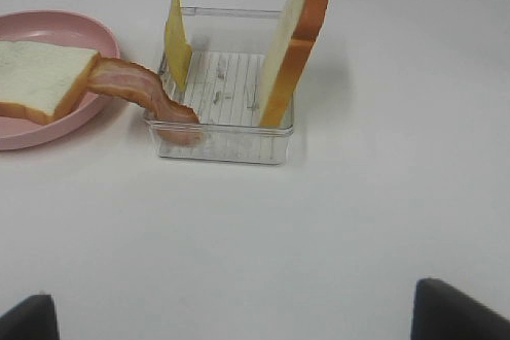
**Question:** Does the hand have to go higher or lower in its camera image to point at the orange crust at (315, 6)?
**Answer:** up

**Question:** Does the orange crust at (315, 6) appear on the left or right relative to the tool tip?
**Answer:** right

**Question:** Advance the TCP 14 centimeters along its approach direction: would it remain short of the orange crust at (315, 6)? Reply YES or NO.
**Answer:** YES.

